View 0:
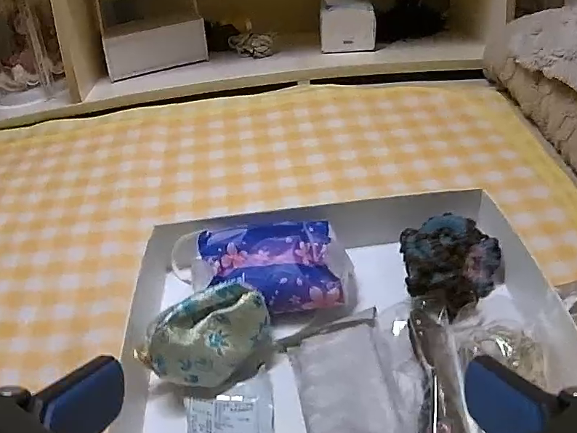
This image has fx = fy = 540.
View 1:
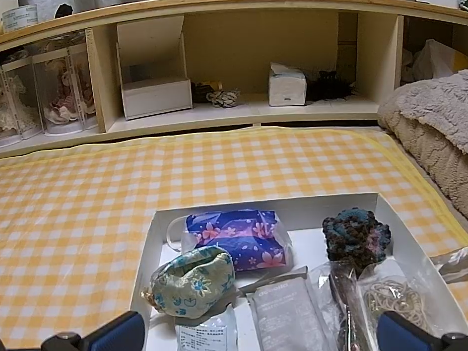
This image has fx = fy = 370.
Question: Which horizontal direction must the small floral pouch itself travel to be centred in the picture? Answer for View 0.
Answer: right

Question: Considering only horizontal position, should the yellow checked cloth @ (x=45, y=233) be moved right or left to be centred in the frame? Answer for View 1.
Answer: right

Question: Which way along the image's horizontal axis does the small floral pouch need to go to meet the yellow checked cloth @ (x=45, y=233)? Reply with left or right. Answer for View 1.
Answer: left

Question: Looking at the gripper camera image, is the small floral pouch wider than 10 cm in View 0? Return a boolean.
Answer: false

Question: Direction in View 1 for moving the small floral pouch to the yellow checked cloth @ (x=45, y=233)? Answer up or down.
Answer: up

